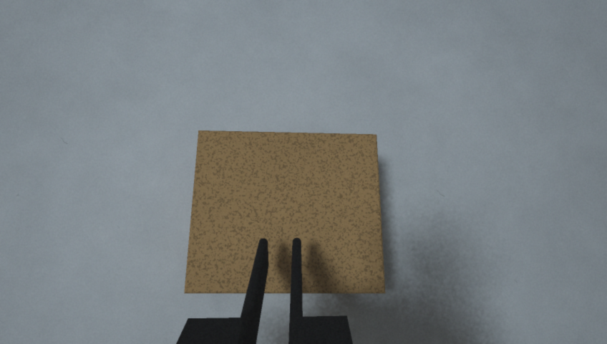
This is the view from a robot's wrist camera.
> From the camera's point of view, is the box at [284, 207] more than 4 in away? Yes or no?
Yes.
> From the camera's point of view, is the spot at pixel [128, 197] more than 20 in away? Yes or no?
No.
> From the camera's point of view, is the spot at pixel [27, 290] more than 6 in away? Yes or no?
Yes.
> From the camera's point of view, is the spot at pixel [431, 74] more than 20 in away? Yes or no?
No.
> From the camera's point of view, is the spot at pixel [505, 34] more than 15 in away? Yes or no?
No.
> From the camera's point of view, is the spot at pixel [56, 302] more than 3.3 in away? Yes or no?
Yes.
